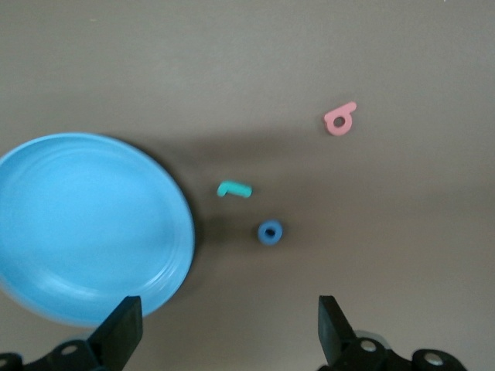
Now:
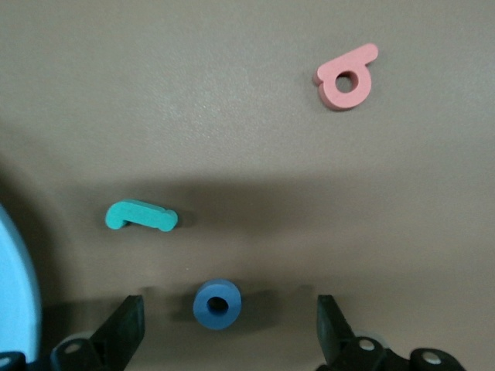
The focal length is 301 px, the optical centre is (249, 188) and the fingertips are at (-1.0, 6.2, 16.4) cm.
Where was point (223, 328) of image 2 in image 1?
[272, 245]
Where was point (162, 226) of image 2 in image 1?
[244, 194]
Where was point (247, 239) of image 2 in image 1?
[286, 200]
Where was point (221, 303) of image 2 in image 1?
[271, 232]
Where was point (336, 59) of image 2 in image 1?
[334, 110]
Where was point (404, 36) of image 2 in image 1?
[371, 96]
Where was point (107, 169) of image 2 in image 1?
[217, 166]
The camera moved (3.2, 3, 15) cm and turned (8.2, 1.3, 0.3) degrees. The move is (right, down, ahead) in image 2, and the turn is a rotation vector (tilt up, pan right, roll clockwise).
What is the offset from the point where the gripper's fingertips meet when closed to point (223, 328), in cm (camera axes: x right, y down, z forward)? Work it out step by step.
Match in image 1: (272, 245)
Lens distortion: small
With the camera's turn undone = (272, 245) rotated by (-8.2, -1.3, -0.3) degrees = (266, 291)
Disparity in x = 266 - 223 = 43 px
Pixels from centre = 266 - 249 = 17 px
Depth = (focal length · move right - pixels from centre · move ahead) / disparity = (301 · 3.2 - 17 · 15) / 43 = (963.2 - 255) / 43 = 708.2 / 43 = 16.5 cm
Right of the camera = (x - centre x) · depth / focal length = (223 - 249) · 16.5 / 301 = -1.4 cm
Down from the camera = (y - centre y) · depth / focal length = (328 - 188) · 16.5 / 301 = 7.7 cm
From the fingertips = (right, down, depth) - fingertips = (-1.4, 7.7, 16.5) - (-1.0, 6.2, 16.4) = (-0.4, 1.5, 0.1) cm
Between the fingers? maybe
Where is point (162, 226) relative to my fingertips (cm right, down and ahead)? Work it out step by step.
Match in image 1: (244, 194)
Lens distortion: small
With the camera's turn undone = (244, 194) rotated by (-8.2, -1.3, -0.3) degrees = (237, 238)
Disparity in x = 237 - 162 = 75 px
Pixels from centre = 237 - 249 = -12 px
Depth = (focal length · move right - pixels from centre · move ahead) / disparity = (301 · 3.2 - (-12) · 15) / 75 = (963.2 - (-180)) / 75 = 1143.2 / 75 = 15.2 cm
Right of the camera = (x - centre x) · depth / focal length = (162 - 249) · 15.2 / 301 = -4.4 cm
Down from the camera = (y - centre y) · depth / focal length = (226 - 188) · 15.2 / 301 = 1.9 cm
From the fingertips = (right, down, depth) - fingertips = (-4.4, 1.9, 15.2) - (-1.0, 6.2, 16.4) = (-3.4, -4.3, -1.2) cm
Between the fingers? no
